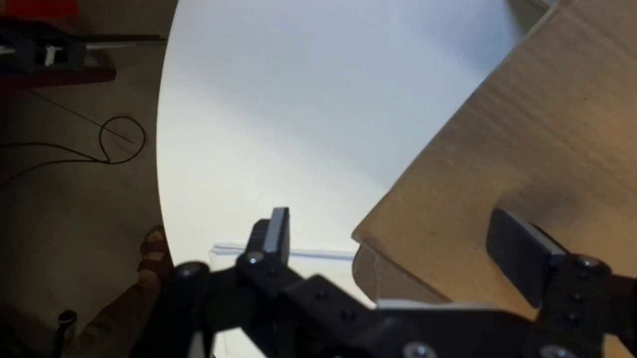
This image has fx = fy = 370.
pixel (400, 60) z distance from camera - 0.297 meters
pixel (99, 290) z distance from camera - 1.535 meters
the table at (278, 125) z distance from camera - 0.334 meters
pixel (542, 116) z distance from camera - 0.136 meters
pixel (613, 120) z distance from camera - 0.132 meters
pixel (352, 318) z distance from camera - 0.084 meters
